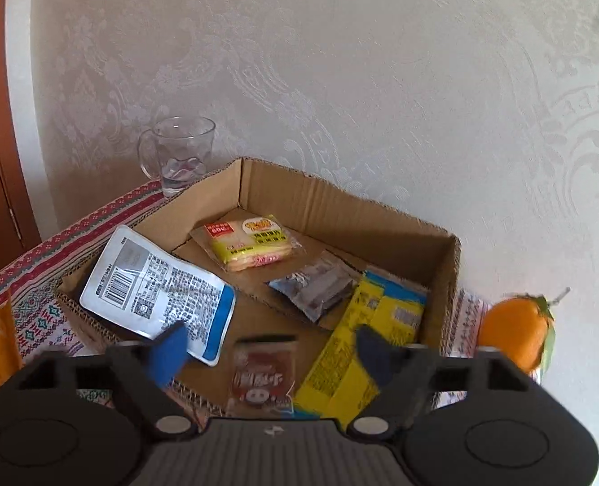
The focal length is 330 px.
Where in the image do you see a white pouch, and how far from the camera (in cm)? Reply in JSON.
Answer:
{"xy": [154, 289], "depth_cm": 23.3}

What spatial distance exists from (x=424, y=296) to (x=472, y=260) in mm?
104

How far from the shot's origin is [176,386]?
15.9cm

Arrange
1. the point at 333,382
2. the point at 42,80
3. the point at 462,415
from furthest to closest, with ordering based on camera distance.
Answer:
the point at 42,80 > the point at 333,382 > the point at 462,415

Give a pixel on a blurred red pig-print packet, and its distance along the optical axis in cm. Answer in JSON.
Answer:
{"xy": [262, 380], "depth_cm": 22.7}

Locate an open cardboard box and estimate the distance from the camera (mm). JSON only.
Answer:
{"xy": [373, 220], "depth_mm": 343}

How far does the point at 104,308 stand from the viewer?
20.5 centimetres

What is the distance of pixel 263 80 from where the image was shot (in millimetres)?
359

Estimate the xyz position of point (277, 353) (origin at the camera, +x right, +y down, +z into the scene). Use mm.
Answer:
(-17, 87, 253)

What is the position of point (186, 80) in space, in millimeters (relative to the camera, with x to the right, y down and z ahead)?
(-152, -226, 404)

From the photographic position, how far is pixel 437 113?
296 millimetres

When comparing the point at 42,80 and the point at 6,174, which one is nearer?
the point at 42,80

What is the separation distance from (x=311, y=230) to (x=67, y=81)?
1.989 feet

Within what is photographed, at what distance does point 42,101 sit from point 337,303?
2.741ft

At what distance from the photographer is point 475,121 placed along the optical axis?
0.921 ft

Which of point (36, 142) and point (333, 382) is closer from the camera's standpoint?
point (333, 382)

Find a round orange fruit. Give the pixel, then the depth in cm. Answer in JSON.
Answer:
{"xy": [515, 333], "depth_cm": 25.9}

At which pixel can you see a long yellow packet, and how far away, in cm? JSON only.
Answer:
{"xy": [333, 358], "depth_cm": 24.3}

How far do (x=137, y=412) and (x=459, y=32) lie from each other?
1.156 ft

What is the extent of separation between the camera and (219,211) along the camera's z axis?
14.62 inches

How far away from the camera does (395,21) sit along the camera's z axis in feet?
0.871

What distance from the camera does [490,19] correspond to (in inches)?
8.72

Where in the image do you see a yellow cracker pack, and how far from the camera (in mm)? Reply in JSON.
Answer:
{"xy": [252, 240], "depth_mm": 318}
